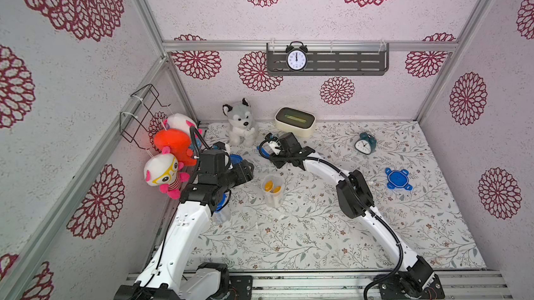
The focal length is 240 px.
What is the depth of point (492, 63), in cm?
82.3
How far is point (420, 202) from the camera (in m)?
0.950
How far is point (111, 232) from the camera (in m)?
0.716
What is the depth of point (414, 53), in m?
1.002
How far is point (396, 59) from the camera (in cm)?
102.4
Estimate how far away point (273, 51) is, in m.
0.945
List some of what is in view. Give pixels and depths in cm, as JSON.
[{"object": "grey husky plush toy", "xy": [243, 130], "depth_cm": 105.8}, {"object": "orange red plush toy", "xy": [168, 141], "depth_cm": 89.8}, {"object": "green teal alarm clock", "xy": [366, 143], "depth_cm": 106.8}, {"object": "white plush with glasses", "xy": [163, 169], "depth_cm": 82.1}]
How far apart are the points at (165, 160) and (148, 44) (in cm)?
45.5
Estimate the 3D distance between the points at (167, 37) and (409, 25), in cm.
94.9
